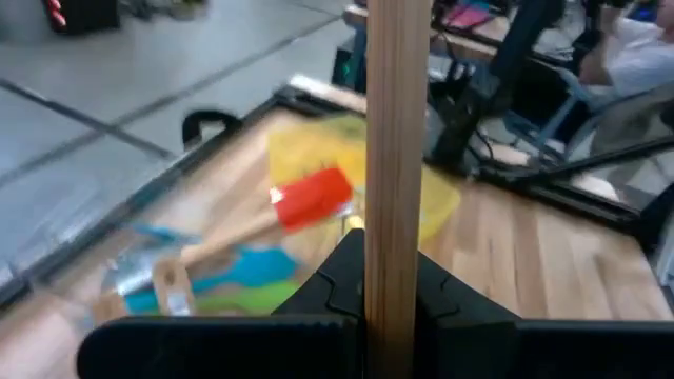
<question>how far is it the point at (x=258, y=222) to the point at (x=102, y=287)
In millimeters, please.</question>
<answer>Estimated: 195 millimeters.</answer>
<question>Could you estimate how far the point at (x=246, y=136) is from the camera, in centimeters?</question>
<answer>67.8 centimeters.</answer>
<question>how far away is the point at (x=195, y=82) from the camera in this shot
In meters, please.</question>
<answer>2.725 meters, roughly.</answer>
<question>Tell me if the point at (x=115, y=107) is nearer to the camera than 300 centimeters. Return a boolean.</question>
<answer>True</answer>
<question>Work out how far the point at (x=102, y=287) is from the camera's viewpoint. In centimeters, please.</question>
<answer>Roughly 38.3 centimeters.</answer>
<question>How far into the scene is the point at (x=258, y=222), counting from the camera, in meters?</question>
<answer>Depth: 0.377 meters.</answer>
